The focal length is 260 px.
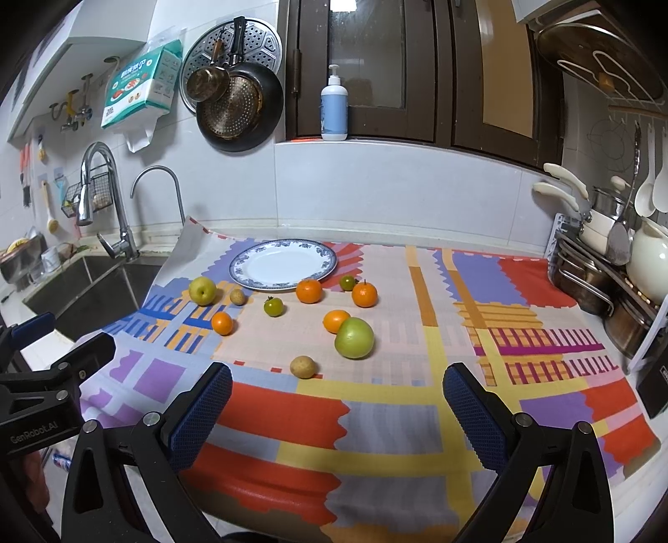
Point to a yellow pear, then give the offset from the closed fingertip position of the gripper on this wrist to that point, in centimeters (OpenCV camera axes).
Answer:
(202, 291), offset (-21.8, -3.0, 24.4)

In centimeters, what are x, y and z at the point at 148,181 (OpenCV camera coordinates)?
(-56.2, -31.4, 56.5)

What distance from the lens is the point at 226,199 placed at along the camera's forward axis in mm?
579

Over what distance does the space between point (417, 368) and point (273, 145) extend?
52.1 centimetres

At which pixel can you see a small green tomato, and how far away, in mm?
(273, 307), 363 mm

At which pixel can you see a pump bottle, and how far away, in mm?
[334,111], 450 mm

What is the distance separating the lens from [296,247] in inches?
22.54

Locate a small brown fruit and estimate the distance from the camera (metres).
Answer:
[303, 366], 0.268 metres

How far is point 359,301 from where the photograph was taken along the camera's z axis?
0.385 metres

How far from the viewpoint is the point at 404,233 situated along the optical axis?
22.13 inches

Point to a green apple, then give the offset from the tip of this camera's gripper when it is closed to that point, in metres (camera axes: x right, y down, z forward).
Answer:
(354, 337), offset (0.018, 0.019, 0.155)

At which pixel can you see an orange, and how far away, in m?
[335, 320], 0.332 m

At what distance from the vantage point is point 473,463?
17.6cm

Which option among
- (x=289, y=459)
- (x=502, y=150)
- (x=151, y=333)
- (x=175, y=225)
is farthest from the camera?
(x=175, y=225)

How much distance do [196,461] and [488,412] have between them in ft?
0.799

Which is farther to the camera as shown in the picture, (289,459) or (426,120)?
(426,120)

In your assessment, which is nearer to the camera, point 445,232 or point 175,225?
point 445,232

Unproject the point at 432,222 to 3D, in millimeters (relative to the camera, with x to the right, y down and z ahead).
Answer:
(216, -148, 548)

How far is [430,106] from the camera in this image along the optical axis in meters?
0.459

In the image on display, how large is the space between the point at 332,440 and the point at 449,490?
122 millimetres

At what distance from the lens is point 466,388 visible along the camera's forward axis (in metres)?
0.083

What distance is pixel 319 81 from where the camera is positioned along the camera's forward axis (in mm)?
461

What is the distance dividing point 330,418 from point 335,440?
26 mm
